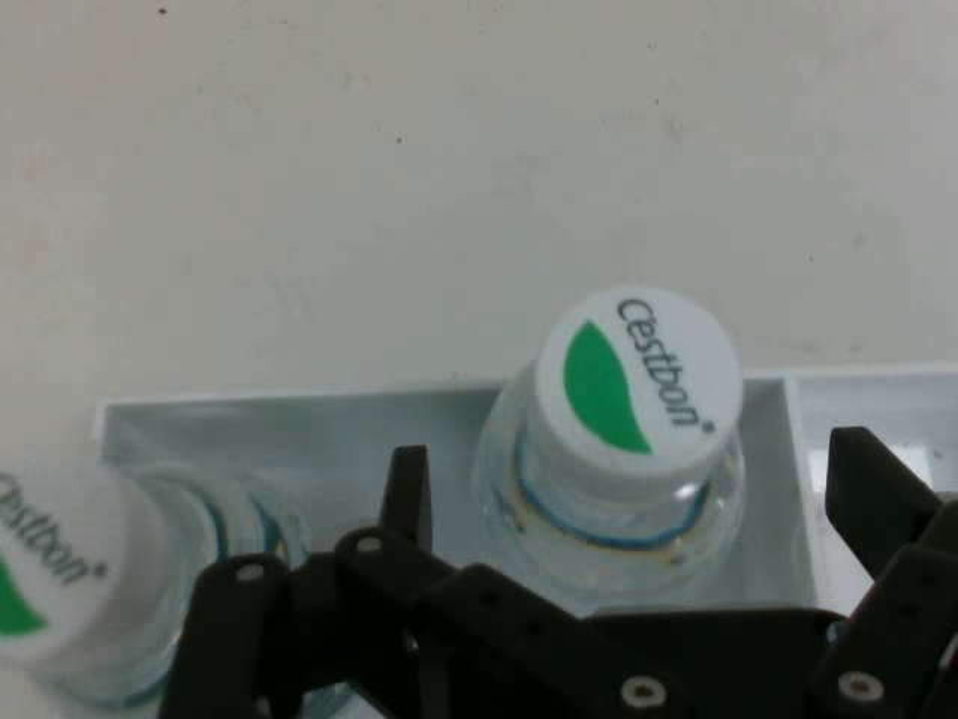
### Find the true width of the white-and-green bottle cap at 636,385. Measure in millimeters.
About 31 millimeters

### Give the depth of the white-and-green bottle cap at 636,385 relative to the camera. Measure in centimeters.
About 13.9 centimeters

